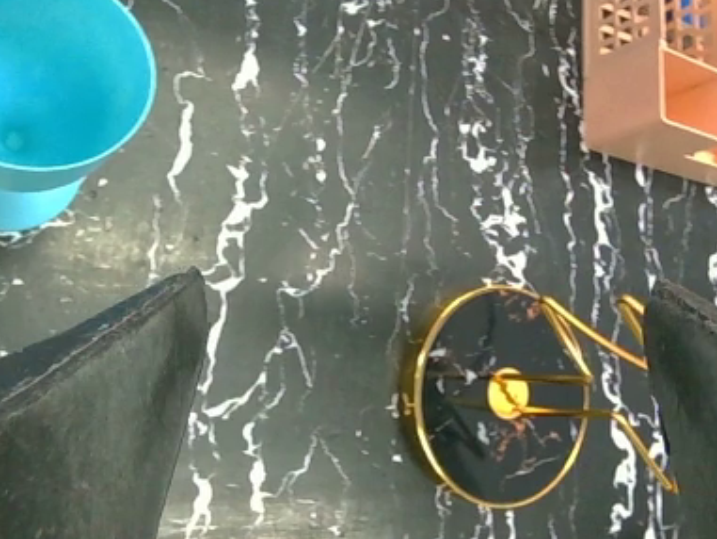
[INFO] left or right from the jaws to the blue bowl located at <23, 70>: left
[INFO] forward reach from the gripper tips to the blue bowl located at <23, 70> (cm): 16.8
